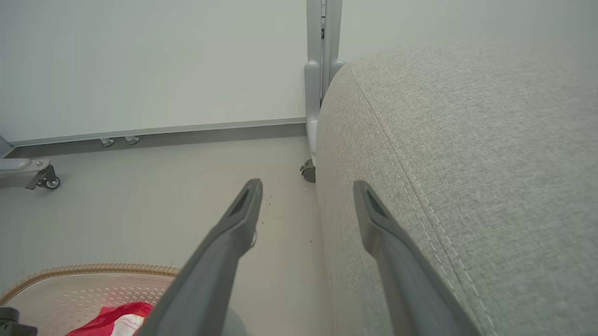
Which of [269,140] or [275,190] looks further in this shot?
[269,140]

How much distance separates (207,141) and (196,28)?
0.332m

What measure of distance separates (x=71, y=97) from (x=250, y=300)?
69.4 cm

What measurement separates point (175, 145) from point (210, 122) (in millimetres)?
160

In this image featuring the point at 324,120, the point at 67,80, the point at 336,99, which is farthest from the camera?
the point at 67,80

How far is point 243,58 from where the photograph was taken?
55.4cm

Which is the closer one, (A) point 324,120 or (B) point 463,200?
(B) point 463,200

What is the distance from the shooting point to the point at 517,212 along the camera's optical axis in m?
0.112

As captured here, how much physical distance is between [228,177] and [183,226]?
6.38 inches

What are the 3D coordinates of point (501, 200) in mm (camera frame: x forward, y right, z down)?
(119, 108, 18)

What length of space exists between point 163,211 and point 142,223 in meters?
0.051

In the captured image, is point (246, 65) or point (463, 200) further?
point (246, 65)

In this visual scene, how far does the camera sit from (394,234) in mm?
78

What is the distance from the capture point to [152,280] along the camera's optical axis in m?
0.304

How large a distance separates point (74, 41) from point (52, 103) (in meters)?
0.215

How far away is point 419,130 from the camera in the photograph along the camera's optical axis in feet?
0.573

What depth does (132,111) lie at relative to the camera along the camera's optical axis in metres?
0.630

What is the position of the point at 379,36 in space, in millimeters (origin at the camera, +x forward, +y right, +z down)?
(538, 194, -311)

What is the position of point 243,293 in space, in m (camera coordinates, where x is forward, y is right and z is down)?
(0.407, -0.098, 0.227)

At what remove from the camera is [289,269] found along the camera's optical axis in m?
0.432

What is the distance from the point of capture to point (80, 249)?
1.592 feet

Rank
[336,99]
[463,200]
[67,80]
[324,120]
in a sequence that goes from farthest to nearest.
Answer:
[67,80], [324,120], [336,99], [463,200]

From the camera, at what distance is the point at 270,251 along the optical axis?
0.460 meters
